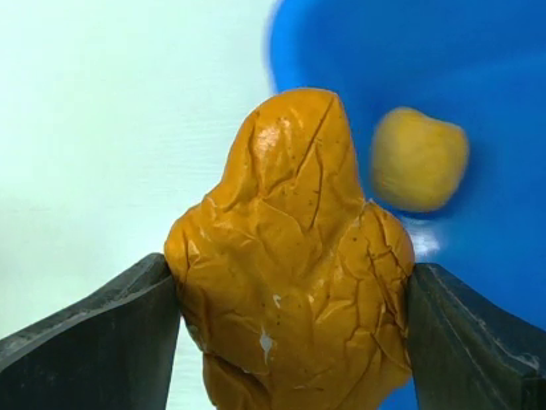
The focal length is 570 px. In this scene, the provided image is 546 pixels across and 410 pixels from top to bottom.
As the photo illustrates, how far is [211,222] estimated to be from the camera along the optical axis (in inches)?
4.97

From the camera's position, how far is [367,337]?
0.121m

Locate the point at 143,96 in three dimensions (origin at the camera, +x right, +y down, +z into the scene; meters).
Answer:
(-0.098, -0.083, 0.442)

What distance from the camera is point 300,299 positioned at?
122 mm

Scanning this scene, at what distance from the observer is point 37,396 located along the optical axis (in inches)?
2.81

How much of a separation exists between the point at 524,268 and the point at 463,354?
277 millimetres

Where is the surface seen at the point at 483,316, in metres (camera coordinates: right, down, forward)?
(0.037, 0.020, 0.099)

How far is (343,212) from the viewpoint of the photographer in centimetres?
12.6

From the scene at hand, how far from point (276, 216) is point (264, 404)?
42 mm

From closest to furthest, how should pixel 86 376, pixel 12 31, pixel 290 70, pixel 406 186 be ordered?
pixel 86 376, pixel 290 70, pixel 406 186, pixel 12 31

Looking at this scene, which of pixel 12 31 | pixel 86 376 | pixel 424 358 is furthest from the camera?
pixel 12 31

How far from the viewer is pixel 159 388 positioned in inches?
4.94

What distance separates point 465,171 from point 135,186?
0.773ft

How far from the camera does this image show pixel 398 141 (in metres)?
0.324

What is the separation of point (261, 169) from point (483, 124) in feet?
0.918

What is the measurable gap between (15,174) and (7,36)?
12.2 cm

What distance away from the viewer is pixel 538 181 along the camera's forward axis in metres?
0.348

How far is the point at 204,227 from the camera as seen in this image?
0.416 ft

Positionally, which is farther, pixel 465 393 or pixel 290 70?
pixel 290 70

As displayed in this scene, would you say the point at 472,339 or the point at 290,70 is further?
the point at 290,70

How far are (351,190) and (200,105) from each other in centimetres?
31.5

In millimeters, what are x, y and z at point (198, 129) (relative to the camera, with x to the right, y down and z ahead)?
(-54, -56, 424)
